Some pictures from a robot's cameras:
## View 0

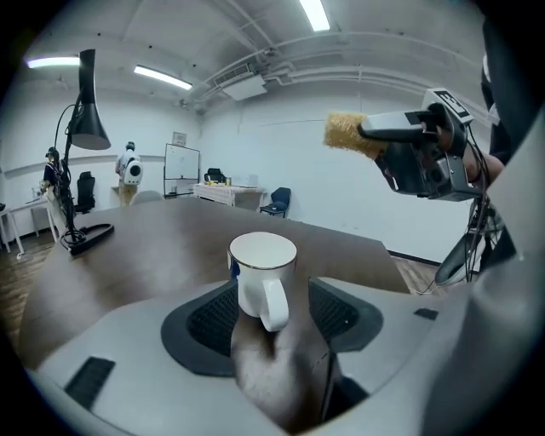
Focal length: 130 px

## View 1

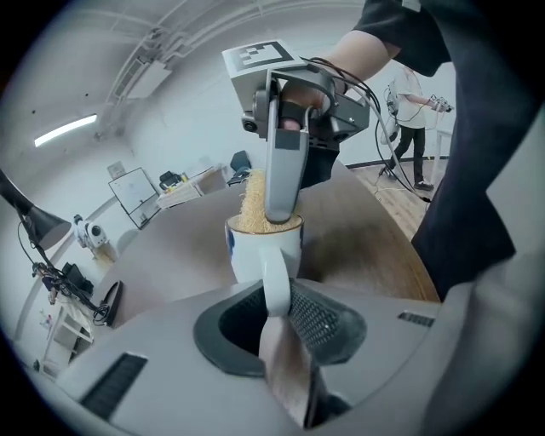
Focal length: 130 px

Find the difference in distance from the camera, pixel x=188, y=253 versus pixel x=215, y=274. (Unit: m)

0.08 m.

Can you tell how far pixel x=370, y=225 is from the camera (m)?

0.19 m.

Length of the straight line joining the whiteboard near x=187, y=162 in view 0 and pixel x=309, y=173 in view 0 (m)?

3.39 m.

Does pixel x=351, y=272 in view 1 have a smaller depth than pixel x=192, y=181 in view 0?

Yes.

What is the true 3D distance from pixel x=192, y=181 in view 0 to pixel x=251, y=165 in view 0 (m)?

2.35 m.

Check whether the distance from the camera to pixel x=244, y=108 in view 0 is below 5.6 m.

Yes.

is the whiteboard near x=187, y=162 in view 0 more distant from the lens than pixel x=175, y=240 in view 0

Yes.

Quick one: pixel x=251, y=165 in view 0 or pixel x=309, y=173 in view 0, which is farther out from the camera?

Pixel x=251, y=165 in view 0.

